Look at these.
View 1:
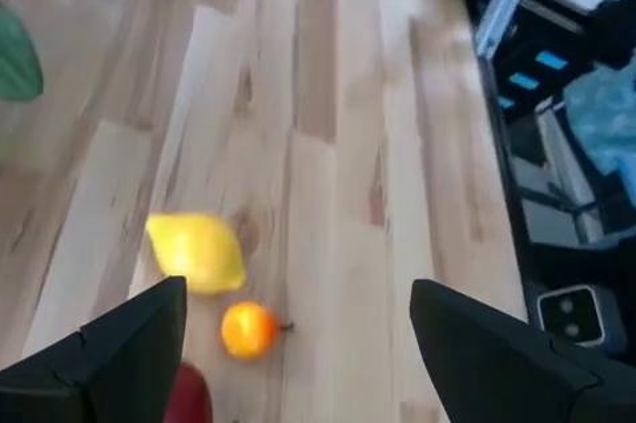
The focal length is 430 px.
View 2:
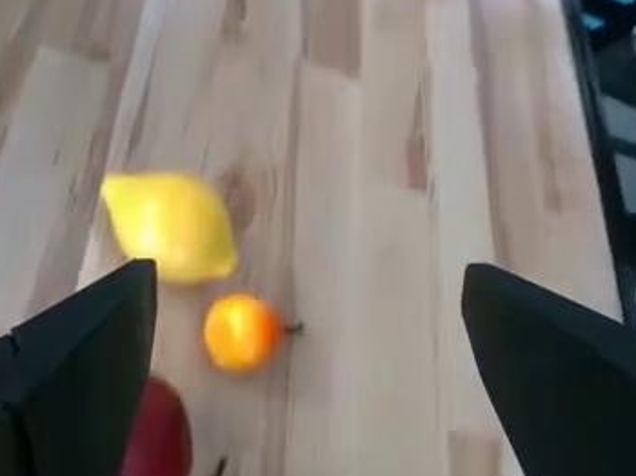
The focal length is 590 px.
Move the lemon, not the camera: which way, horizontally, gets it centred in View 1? Right.
